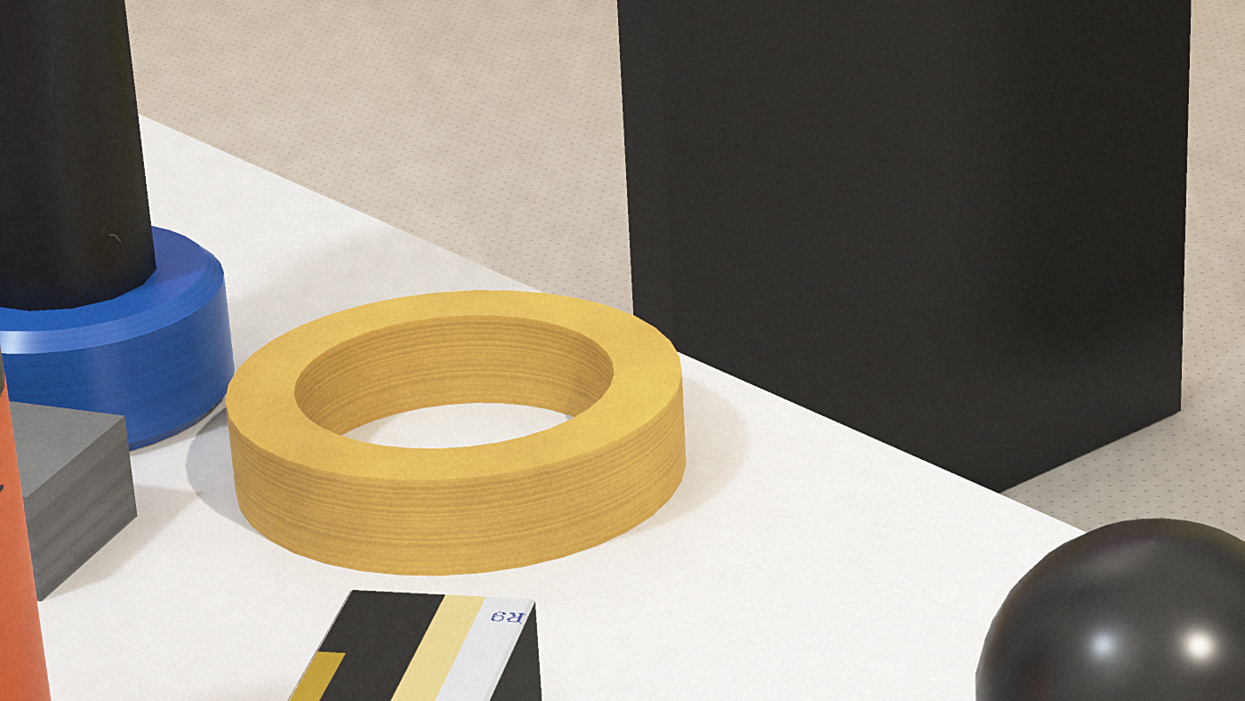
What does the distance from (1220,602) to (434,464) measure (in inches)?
8.38

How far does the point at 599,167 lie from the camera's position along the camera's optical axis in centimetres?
343.8

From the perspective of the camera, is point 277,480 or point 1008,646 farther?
point 277,480

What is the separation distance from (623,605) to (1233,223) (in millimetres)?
2598

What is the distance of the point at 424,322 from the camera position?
77.2 cm

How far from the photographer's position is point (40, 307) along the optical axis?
0.76m

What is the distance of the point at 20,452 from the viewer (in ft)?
2.32

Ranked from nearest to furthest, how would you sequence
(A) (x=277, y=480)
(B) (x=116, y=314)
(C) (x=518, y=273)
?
(A) (x=277, y=480) < (B) (x=116, y=314) < (C) (x=518, y=273)

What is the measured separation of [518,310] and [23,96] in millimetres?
131

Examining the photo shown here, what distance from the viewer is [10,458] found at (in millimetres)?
553

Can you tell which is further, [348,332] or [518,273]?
[518,273]

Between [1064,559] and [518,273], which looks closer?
[1064,559]

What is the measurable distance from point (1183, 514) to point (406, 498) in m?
1.99

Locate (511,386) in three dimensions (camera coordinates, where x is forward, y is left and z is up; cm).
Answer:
(77.9, 2.8, -0.9)

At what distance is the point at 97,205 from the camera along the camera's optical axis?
75.4 centimetres

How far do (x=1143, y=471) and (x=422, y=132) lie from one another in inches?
46.05

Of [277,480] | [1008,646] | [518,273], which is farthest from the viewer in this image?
[518,273]

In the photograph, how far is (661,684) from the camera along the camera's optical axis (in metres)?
0.65

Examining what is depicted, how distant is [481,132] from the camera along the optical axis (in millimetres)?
3561

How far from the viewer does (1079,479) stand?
267.8 centimetres

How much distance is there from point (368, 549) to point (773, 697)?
0.11m

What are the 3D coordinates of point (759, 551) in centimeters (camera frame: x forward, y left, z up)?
(70.1, -3.1, -4.5)

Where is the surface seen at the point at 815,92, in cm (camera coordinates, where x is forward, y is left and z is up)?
(237.6, -14.7, 19.7)
